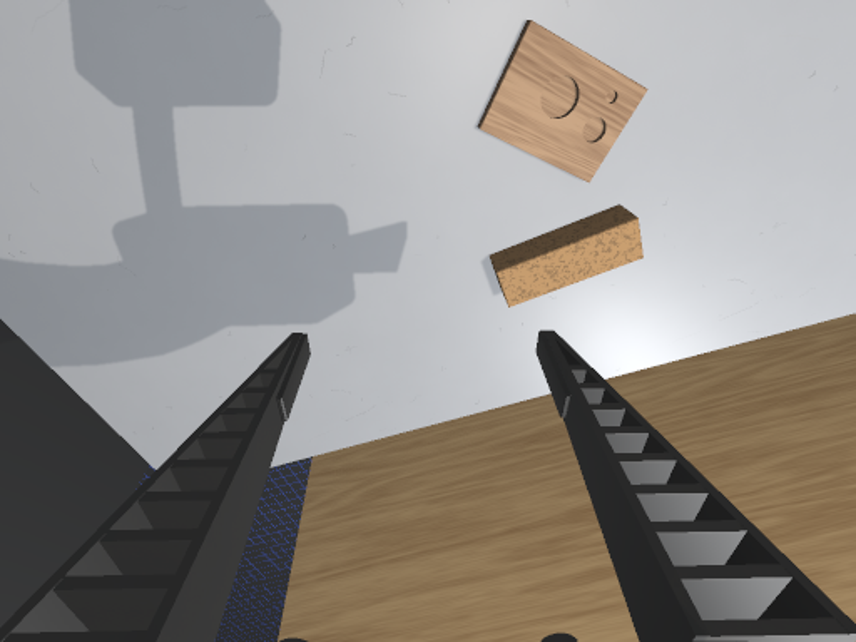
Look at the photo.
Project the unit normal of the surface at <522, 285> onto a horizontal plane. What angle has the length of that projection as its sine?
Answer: approx. 0°
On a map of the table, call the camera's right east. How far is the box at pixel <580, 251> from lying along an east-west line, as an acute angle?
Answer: approx. 22°
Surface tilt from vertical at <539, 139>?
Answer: approx. 90°
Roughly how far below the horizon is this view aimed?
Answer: approx. 57°
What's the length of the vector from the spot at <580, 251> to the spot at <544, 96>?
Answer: approx. 10 centimeters
